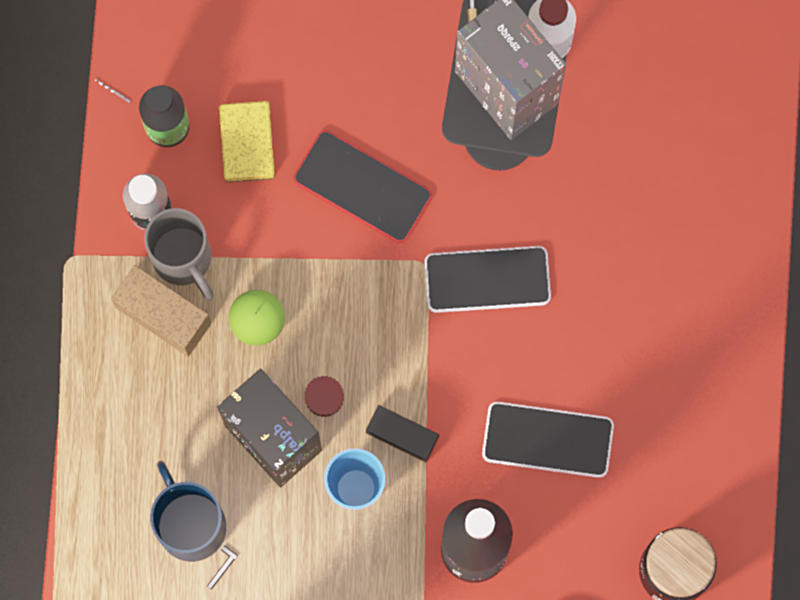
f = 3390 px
> For this image, determine the depth of the phone at (487, 279).
A. 3.89 m
B. 2.02 m
A
> Distance of the bottle at (476, 540) from the lens?
A. 2.25 m
B. 3.59 m
C. 5.73 m
D. 9.15 m
B
> Distance from the jar at (677, 565) to the phone at (487, 279)?
A. 0.41 m
B. 0.19 m
A
> What distance separates the box at (161, 310) from the camera?
A. 3.83 m
B. 7.93 m
A
> I'd like the distance from the camera to the jar at (677, 565).
A. 17.44 m
B. 1.73 m
C. 3.74 m
D. 8.08 m
C
> Does point (700, 18) fall at a range of less than 6 m from the camera?
A. No
B. Yes
B
> What's the distance to point (273, 575) from the camera position?
A. 8.19 m
B. 1.81 m
C. 3.85 m
D. 17.43 m
C
> What's the distance between point (384, 6) and the bottle at (476, 540)?
A. 3.79 m
B. 2.16 m
C. 0.71 m
D. 1.24 m
C
